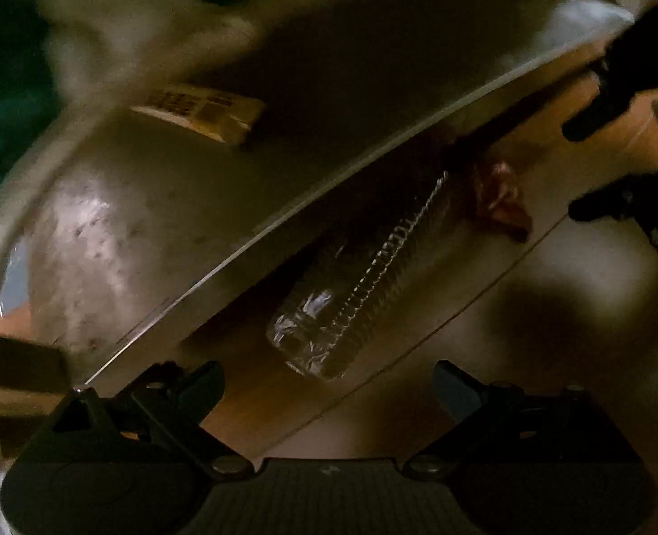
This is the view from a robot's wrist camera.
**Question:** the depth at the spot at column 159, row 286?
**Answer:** It's roughly 5.4 in from the lens.

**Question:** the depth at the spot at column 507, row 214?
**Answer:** It's roughly 8.0 in from the lens.

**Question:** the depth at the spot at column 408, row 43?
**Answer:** It's roughly 6.0 in from the lens.

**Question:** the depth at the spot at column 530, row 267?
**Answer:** It's roughly 8.2 in from the lens.

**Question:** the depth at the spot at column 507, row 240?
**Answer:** It's roughly 8.5 in from the lens.

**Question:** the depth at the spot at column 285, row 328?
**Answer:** It's roughly 8.1 in from the lens.

